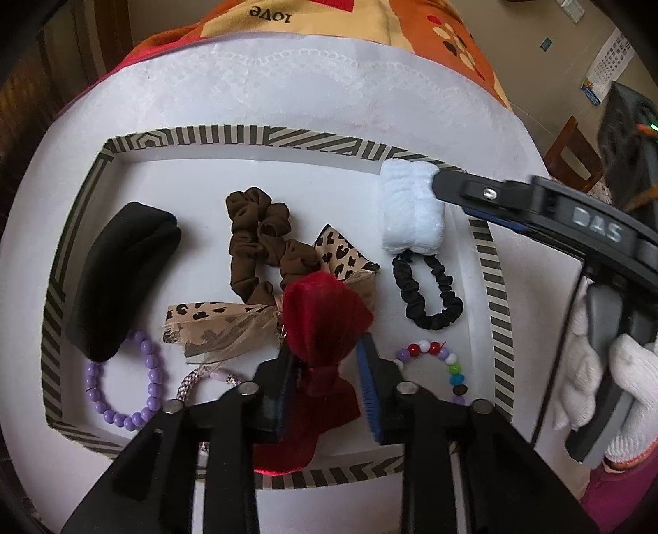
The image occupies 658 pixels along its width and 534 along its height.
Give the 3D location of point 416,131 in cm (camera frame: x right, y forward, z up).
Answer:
(9.2, 22.2, 15.0)

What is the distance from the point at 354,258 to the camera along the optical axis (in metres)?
0.171

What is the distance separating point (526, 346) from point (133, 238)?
13.81 inches

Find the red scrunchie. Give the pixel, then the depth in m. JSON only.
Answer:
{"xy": [324, 324], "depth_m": 0.109}

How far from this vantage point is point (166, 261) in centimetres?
14.2

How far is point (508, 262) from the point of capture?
0.744 ft

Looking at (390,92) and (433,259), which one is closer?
(433,259)

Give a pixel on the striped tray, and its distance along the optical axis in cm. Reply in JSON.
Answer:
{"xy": [263, 137], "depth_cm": 16.7}

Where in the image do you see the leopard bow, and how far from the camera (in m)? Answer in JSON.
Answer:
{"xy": [230, 324], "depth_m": 0.122}

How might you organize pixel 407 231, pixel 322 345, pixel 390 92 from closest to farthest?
pixel 322 345
pixel 407 231
pixel 390 92

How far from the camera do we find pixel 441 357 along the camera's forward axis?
0.547 ft

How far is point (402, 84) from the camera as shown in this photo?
210 millimetres

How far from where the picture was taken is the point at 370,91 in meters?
0.202

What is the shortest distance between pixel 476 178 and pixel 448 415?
11.3cm

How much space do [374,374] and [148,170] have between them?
0.225 m

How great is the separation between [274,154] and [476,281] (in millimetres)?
197

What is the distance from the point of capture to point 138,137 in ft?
0.451

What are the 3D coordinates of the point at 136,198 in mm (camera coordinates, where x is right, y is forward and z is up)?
(-153, 152, 62)

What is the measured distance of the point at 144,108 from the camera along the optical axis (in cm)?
15.3

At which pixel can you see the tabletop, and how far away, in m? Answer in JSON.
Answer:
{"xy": [287, 82], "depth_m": 0.184}

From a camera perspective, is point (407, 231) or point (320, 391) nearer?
point (320, 391)
